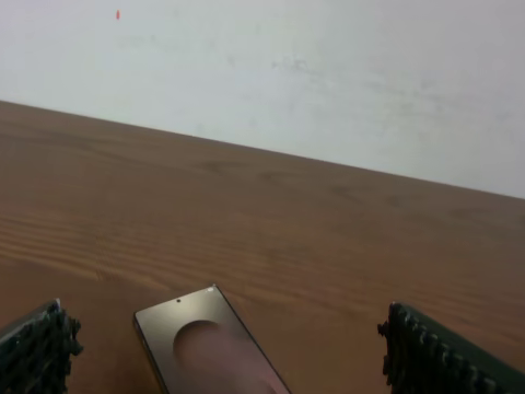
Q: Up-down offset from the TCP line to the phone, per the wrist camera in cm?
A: 14.8 cm down
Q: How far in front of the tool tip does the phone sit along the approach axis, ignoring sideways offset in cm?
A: 10.8 cm
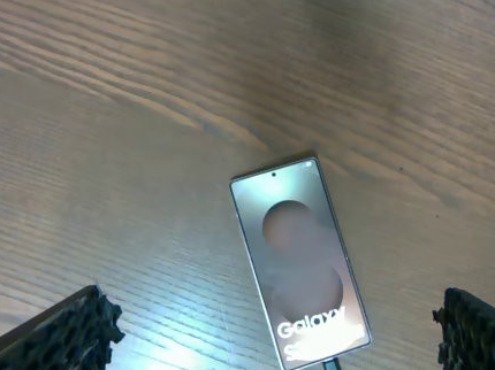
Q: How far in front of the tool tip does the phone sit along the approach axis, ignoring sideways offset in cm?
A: 17.7 cm
